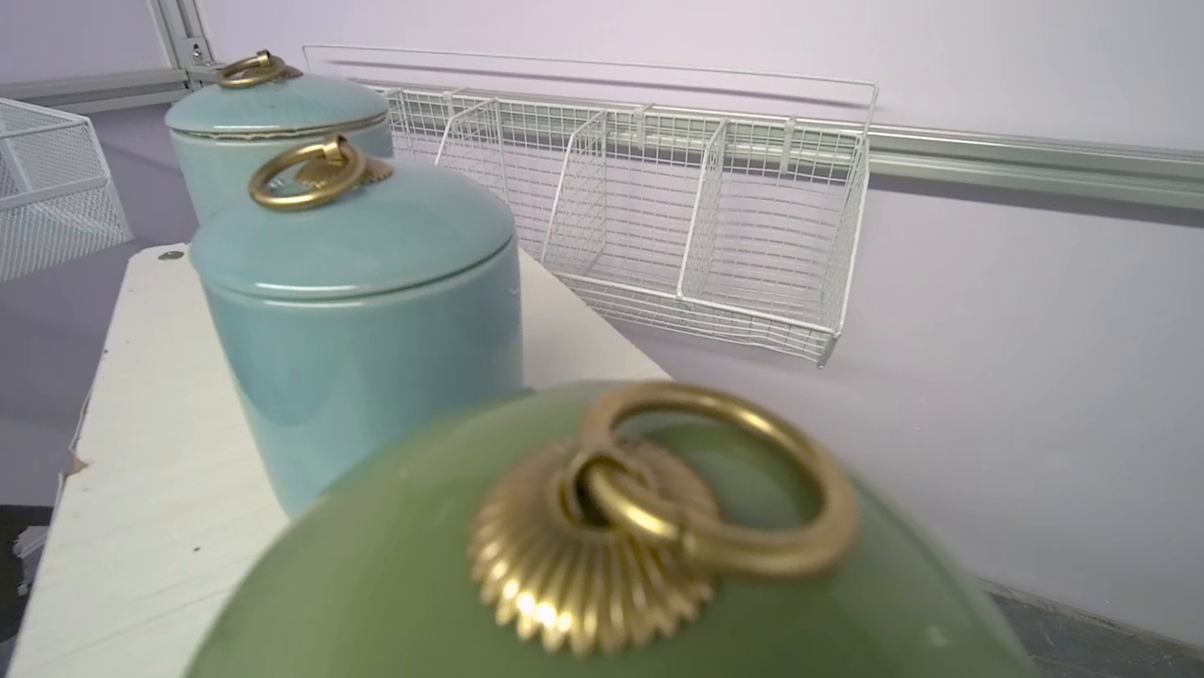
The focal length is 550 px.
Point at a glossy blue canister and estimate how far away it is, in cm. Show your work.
Position in the image: (357, 270)
Endpoints: (227, 355), (517, 253)
Apparent span = sqrt((517 - 227)^2 + (355 - 253)^2) = 307 px
Real span ≈ 6.8 cm
Depth = focal length * real span / apparent span = 550 * 6.8 / 307 = 12.2 cm
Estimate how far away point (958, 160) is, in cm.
41.2
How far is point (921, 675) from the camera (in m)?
0.115
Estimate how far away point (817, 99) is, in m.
0.436
